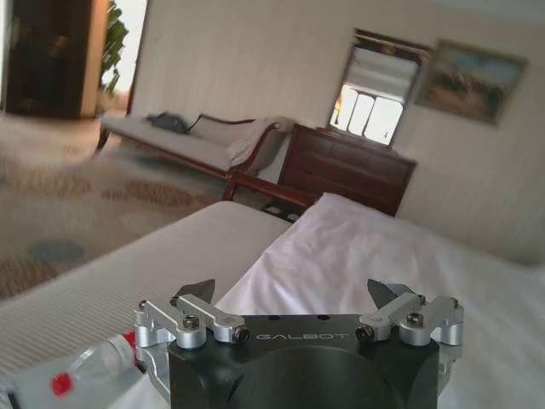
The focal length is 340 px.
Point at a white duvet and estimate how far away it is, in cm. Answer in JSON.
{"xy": [317, 267], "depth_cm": 84.9}
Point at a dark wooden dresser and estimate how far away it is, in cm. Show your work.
Location: (326, 161)
Edges: (287, 152), (406, 185)
Span in the image = √((406 − 287)² + (185 − 152)²) = 123 px
Real span ≈ 113.0 cm
Distance from the camera = focal length × real span / span in the image = 340 × 113.0 / 123 = 312.4 cm
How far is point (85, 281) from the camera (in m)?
0.824
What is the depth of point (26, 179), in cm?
231.3
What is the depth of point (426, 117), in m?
3.276
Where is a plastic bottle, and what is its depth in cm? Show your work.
Location: (105, 360)
Edges: (86, 349), (101, 378)
Span in the image = √((101 − 86)² + (378 − 349)²) = 33 px
Real span ≈ 5.3 cm
Distance from the camera = focal length × real span / span in the image = 340 × 5.3 / 33 = 54.6 cm
